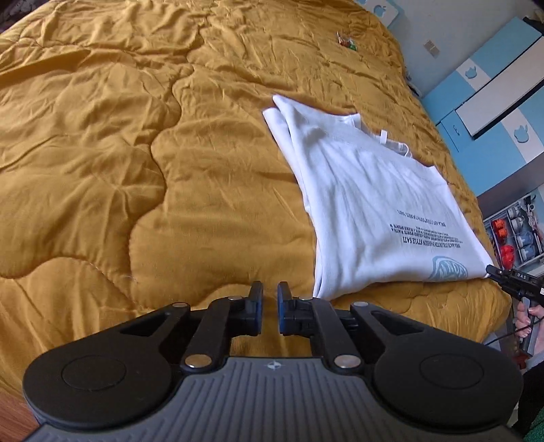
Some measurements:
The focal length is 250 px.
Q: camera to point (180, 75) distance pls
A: 29.0 cm
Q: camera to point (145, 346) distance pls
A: 6.1 cm
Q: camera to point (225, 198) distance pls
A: 20.9 cm
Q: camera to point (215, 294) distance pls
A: 15.5 cm
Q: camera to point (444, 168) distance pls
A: 69.0 cm
